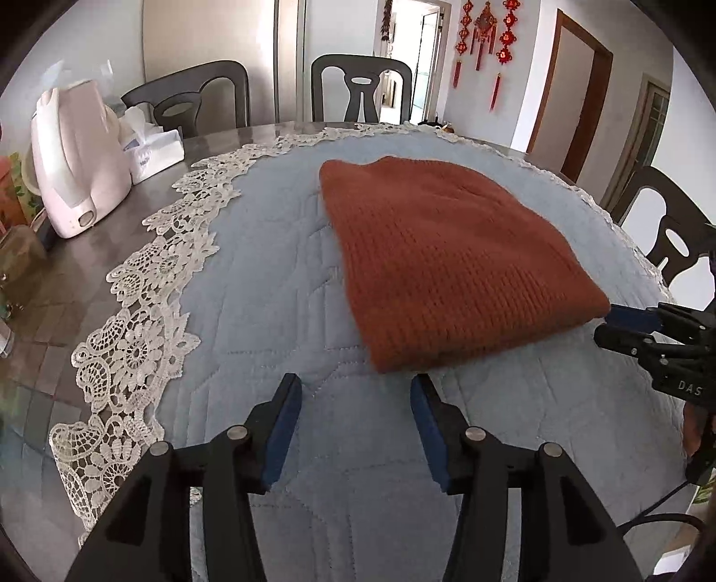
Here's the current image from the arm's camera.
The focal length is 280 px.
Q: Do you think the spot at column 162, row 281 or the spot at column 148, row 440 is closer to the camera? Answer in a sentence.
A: Between the spot at column 162, row 281 and the spot at column 148, row 440, the one closer to the camera is the spot at column 148, row 440.
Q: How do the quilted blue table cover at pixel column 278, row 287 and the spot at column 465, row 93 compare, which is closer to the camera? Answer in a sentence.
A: From the camera's viewpoint, the closer of the quilted blue table cover at pixel column 278, row 287 and the spot at column 465, row 93 is the quilted blue table cover at pixel column 278, row 287.
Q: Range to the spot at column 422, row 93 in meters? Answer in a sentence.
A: From where the picture was taken, the spot at column 422, row 93 is about 2.713 meters away.
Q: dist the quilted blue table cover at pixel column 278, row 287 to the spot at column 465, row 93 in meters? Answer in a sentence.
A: The 3D distance between the quilted blue table cover at pixel column 278, row 287 and the spot at column 465, row 93 comes to 3.261 meters.
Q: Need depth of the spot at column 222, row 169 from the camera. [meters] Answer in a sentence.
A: In this image, the depth of the spot at column 222, row 169 is roughly 0.282 meters.
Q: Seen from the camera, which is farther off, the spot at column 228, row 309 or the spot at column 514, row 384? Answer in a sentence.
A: Comparing how far the spot at column 228, row 309 and the spot at column 514, row 384 are from the camera, the farther is the spot at column 228, row 309.
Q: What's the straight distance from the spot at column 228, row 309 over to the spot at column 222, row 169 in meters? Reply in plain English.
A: Straight-line distance, the spot at column 228, row 309 to the spot at column 222, row 169: 0.234 meters.
